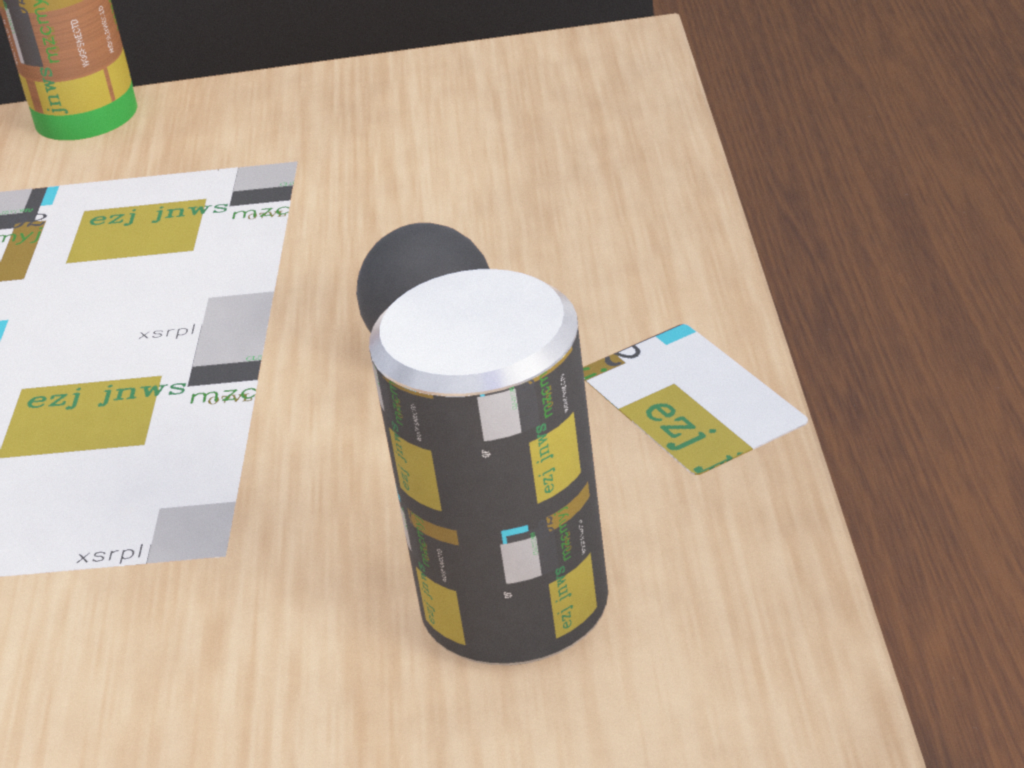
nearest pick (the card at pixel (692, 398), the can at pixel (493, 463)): the can
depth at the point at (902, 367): 1.994 m
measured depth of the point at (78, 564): 0.710 m
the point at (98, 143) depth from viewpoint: 0.985 m
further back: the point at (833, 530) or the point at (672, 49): the point at (672, 49)
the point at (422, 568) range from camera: 0.628 m
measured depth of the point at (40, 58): 0.964 m
